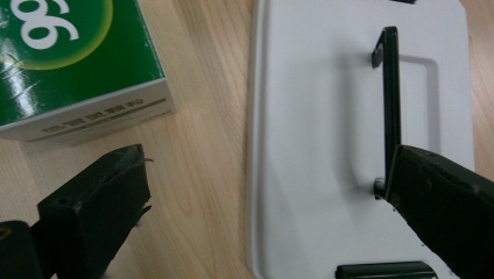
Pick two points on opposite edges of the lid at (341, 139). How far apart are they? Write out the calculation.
Real size ≈ 18.0 cm
Edge pixels: (248, 139), (472, 139)
Size in the image = 472 − 248 = 224 px
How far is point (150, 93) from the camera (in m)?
0.120
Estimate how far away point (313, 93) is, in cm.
17.8
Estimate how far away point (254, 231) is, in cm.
17.6
